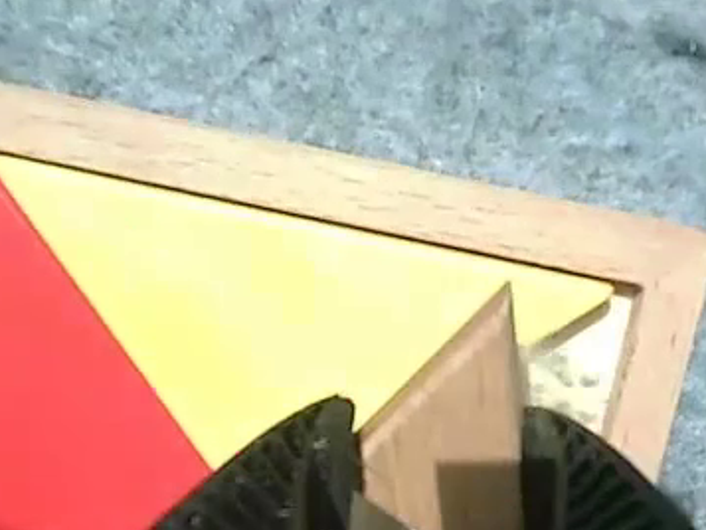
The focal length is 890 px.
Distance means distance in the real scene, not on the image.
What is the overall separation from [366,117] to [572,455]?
63 mm

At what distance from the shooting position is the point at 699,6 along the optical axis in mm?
133

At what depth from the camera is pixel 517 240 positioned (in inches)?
5.26

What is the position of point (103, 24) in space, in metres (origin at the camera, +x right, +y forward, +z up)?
(-0.039, 0.147, 0.038)

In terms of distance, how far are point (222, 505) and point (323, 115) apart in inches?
2.59

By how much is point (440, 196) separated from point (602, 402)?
0.136 ft

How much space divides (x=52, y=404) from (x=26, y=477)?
13 mm

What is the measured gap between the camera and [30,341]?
14.7 cm

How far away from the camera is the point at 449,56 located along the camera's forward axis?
0.139 meters

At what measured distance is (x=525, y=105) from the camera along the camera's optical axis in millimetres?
139

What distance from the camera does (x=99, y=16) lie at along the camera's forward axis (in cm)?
14.7

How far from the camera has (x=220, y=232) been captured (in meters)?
0.140

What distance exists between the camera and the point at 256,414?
5.64 inches

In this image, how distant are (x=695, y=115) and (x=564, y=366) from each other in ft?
0.146

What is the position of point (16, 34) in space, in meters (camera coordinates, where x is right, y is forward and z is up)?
(-0.053, 0.149, 0.036)

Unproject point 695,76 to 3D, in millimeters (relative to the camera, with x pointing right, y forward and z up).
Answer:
(53, 134, 30)

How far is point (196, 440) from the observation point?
5.73 inches
